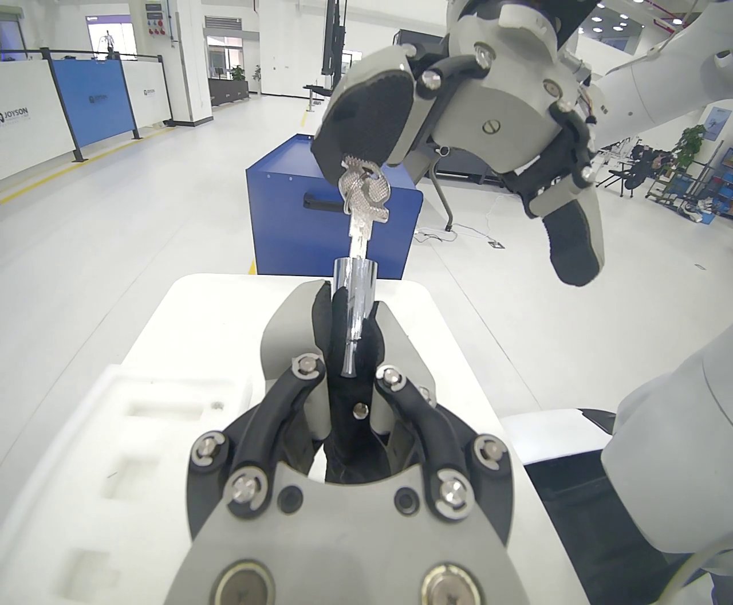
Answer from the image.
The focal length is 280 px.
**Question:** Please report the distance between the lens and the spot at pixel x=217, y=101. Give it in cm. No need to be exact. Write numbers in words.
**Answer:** six hundred four centimetres

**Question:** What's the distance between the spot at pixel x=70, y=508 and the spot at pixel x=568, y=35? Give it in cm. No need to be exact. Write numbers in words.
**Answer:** fifty-six centimetres

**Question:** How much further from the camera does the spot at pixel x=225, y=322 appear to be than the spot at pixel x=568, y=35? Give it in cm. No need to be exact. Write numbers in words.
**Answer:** thirty-nine centimetres

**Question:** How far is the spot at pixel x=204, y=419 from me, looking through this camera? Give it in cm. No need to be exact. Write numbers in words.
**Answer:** thirty-five centimetres

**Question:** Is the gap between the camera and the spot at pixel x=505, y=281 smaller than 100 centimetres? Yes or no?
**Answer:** no

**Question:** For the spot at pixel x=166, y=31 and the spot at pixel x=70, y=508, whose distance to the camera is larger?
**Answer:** the spot at pixel x=166, y=31

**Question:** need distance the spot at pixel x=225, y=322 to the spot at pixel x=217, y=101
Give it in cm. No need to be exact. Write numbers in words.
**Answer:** seven hundred eighty-one centimetres

